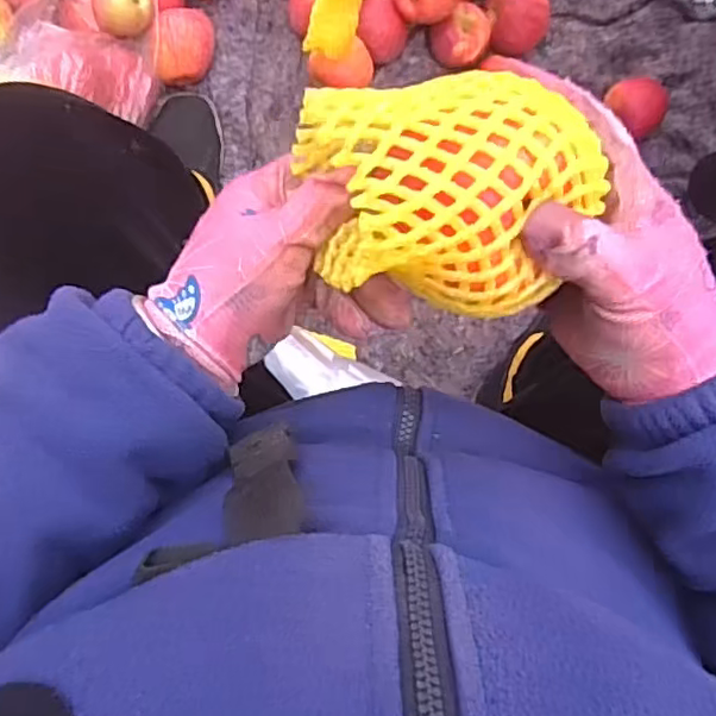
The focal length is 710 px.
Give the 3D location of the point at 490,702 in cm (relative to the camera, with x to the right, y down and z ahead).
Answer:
(3.1, 8.2, 17.0)

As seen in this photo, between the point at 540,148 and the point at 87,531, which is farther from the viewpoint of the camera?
the point at 87,531

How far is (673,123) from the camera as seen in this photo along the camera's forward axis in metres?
0.899

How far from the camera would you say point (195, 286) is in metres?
0.296

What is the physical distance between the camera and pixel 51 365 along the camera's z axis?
0.916ft

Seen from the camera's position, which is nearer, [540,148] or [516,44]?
[540,148]

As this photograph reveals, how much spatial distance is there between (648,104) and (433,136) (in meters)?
0.716

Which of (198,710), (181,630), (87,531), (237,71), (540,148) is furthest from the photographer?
(237,71)

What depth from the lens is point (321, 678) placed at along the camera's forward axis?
173 millimetres

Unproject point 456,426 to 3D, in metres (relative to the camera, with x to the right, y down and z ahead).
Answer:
(0.050, 0.036, 0.373)

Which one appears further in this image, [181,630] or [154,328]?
[154,328]

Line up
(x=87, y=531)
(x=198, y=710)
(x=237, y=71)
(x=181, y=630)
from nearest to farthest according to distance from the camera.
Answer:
(x=198, y=710) < (x=181, y=630) < (x=87, y=531) < (x=237, y=71)

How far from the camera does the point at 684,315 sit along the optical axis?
11.03 inches

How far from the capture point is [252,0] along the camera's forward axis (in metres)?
0.862

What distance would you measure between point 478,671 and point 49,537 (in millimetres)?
176

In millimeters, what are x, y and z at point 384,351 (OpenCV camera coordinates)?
(29, -8, 838)

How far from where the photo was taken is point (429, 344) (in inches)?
33.34

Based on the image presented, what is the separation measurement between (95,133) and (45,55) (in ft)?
1.137

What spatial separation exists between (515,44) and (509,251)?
709 mm

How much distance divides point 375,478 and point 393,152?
13.4cm

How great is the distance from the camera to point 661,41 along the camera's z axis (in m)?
0.901

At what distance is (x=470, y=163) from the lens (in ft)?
0.800

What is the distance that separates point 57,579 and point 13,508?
3.3 cm
